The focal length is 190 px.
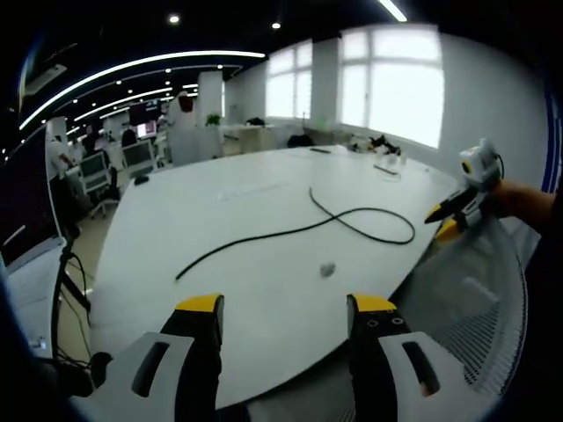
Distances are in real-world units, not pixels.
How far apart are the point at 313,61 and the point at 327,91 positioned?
67.3cm

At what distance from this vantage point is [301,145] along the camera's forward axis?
1.649 metres

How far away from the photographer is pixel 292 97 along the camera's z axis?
313.3 centimetres

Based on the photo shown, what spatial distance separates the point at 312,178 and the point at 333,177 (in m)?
0.112

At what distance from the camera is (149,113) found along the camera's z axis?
2.140 m

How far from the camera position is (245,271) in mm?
360

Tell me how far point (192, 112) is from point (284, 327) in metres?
2.601

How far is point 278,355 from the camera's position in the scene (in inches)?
8.37

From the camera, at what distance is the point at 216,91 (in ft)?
13.946

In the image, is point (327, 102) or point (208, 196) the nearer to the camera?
point (208, 196)

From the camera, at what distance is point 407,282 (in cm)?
32.4

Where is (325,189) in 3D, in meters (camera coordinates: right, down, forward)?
(0.167, -0.094, 0.733)

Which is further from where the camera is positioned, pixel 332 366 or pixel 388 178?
pixel 388 178

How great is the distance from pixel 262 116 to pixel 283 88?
103.0 centimetres

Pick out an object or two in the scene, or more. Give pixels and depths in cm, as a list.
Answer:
- white table (221, 229): 47.7 cm

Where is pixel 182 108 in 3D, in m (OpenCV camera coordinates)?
(-1.281, -1.312, 1.826)

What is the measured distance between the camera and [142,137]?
89.90 inches

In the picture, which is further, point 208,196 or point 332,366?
point 208,196
